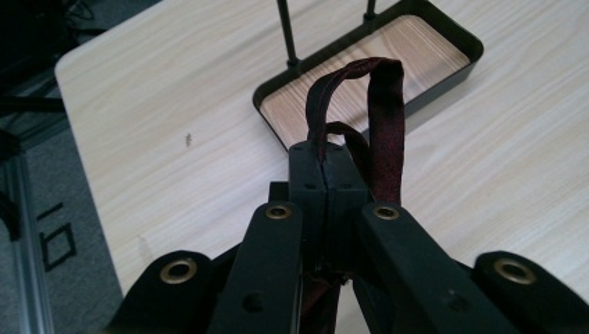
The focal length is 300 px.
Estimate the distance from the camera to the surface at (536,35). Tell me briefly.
Looks like 29.3 cm.
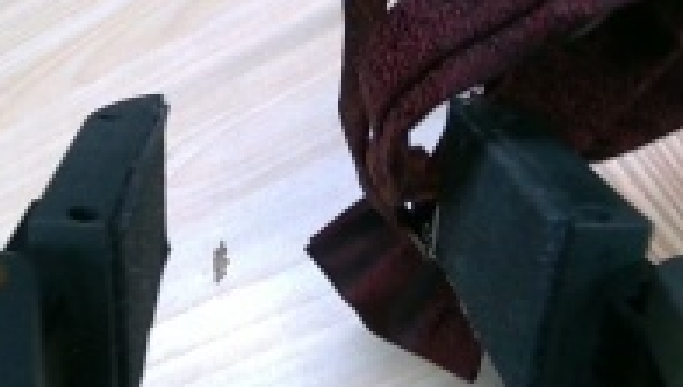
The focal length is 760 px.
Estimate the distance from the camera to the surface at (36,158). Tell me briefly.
Looks like 30.8 cm.
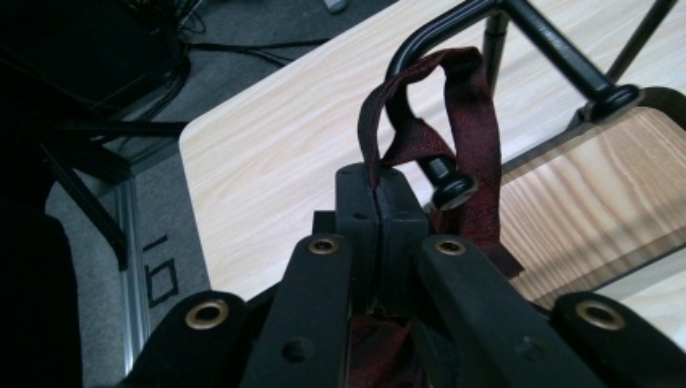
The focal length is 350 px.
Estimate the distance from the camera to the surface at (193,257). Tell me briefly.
Looks like 104.7 cm.
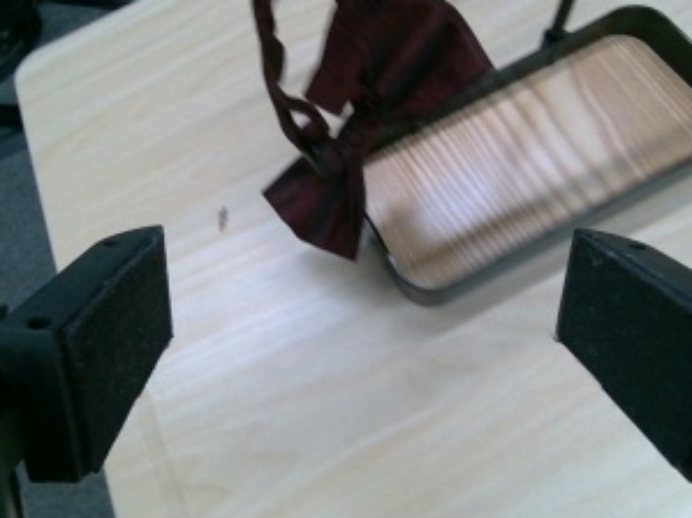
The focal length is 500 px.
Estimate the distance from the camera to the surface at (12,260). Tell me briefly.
Looks like 103.2 cm.
